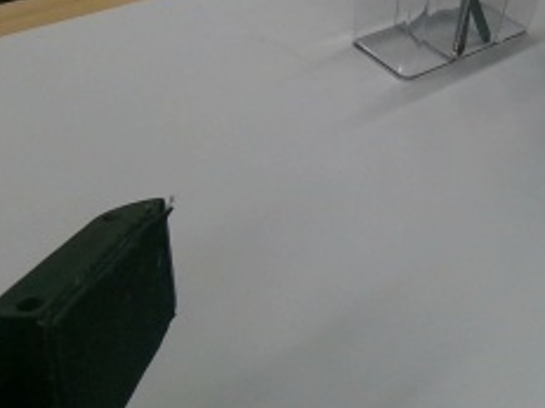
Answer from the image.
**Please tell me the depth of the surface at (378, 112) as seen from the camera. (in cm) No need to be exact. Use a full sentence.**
The depth of the surface at (378, 112) is 30 centimeters.

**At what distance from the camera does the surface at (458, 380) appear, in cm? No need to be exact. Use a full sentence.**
Relative to the camera, the surface at (458, 380) sits at a depth of 18 centimeters.

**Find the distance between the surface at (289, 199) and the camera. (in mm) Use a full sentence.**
The surface at (289, 199) appears at a camera distance of 251 millimeters.

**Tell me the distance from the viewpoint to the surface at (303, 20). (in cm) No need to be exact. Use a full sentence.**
In camera coordinates, the surface at (303, 20) has a depth of 37 centimeters.

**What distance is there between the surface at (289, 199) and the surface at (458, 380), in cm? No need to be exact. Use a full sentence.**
From the surface at (289, 199) to the surface at (458, 380) it is 11 centimeters.

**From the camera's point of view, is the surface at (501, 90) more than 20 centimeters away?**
Yes

